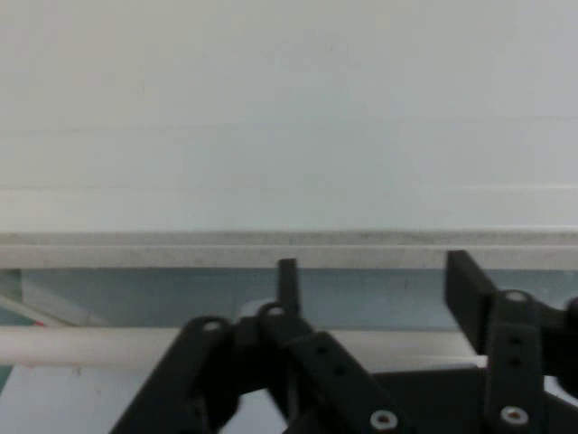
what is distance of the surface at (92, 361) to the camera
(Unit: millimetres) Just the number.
250
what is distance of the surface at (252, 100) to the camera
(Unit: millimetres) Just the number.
275
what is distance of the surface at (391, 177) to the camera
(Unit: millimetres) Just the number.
250
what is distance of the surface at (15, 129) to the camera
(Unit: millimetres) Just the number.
285
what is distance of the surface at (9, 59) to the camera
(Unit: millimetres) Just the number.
303
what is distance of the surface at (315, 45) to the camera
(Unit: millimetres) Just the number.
284
